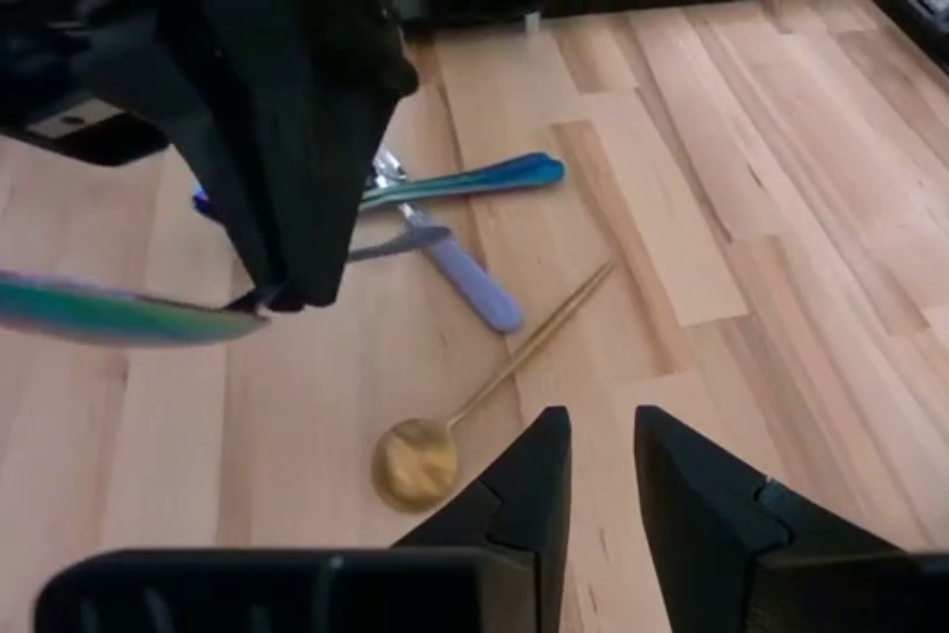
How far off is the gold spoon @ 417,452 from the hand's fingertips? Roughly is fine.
Approximately 17 centimetres.
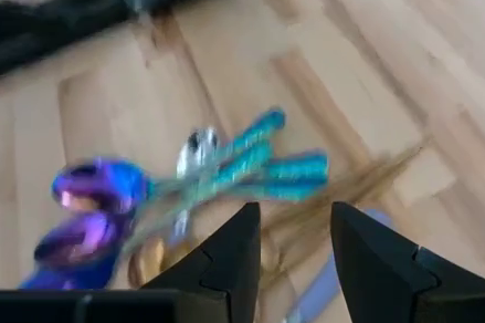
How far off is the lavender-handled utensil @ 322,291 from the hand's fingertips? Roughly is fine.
Approximately 14 centimetres.
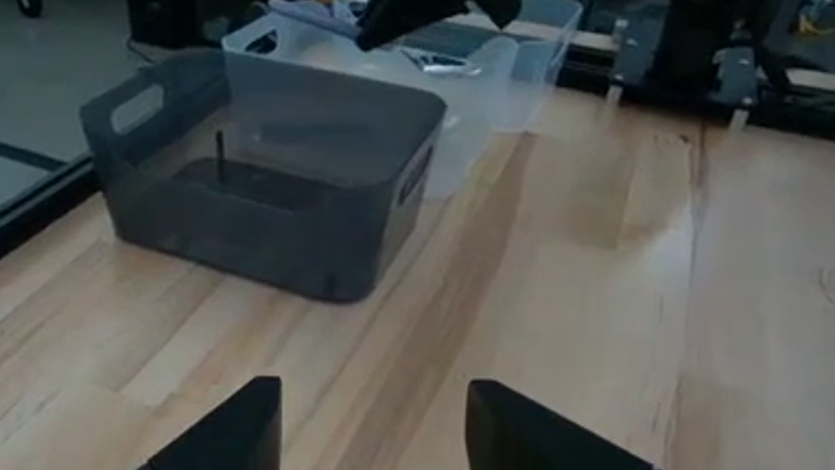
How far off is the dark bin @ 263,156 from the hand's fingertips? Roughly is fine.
Approximately 44 centimetres.
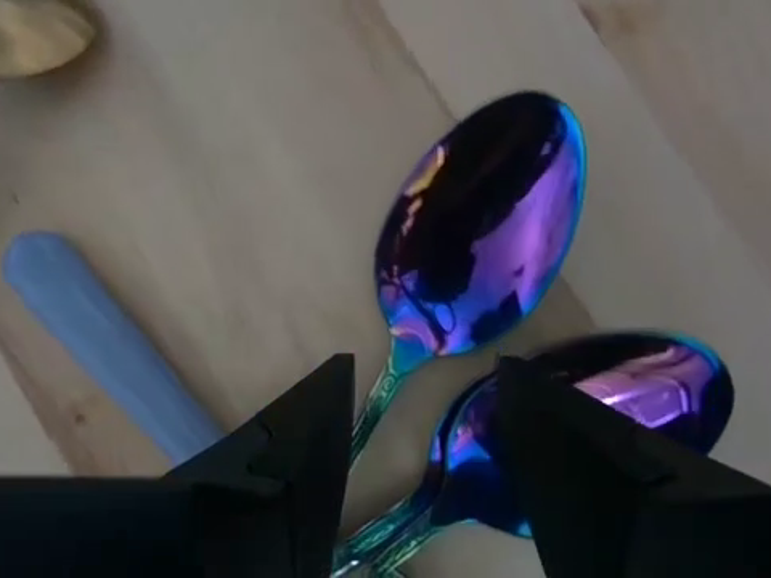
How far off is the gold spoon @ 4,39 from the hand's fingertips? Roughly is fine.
Approximately 14 centimetres.
